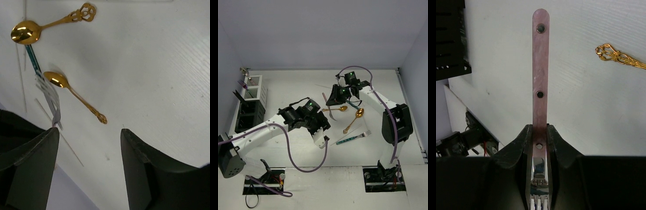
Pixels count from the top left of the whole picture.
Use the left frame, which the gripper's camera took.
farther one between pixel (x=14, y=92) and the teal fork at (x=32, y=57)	Pixel (x=14, y=92)
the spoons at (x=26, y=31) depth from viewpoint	13.7 in
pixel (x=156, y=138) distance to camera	12.8 in
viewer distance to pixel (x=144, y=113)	12.4 in
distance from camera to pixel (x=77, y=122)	17.2 in
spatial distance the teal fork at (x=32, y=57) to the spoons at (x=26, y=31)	2.6 in
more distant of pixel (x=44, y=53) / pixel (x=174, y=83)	Pixel (x=44, y=53)
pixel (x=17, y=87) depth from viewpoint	20.5 in
